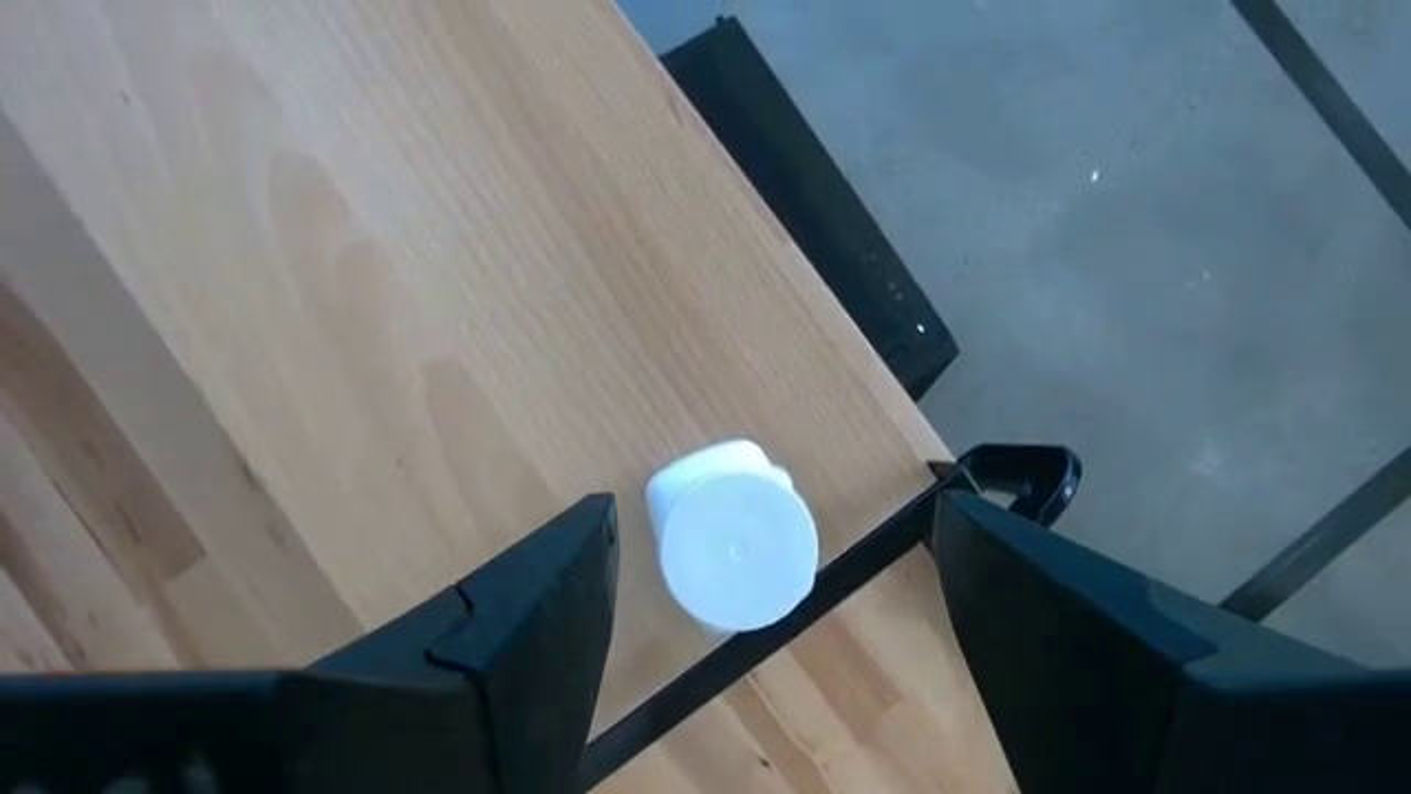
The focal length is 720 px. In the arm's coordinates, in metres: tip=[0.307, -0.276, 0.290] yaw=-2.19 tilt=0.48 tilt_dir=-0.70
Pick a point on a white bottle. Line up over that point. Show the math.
White bottle: at (733, 537)
Spot straight below the gripper: (752, 507)
Offset right in the picture ≈ -0.004 m
Offset up in the picture ≈ -0.007 m
Picture right, in the arm's axes = (cos(yaw), sin(yaw)) = (cos(-2.19), sin(-2.19)) = (-0.580, -0.814)
Picture up, in the arm's axes = (-sin(yaw), cos(yaw)) = (0.814, -0.580)
Move = offset right * picture right + offset up * picture up = -0.004 * (-0.580, -0.814) + (-0.007) * (0.814, -0.580) = (-0.003, 0.007) m
Target = tip + move = (0.307, -0.276) + (-0.003, 0.007) = (0.304, -0.269) m
Length of the move = sqrt((-0.003)^2 + 0.007^2) = 0.008 m
Already lined up (within 0.02 m)? 0.008 < 0.02, so yes
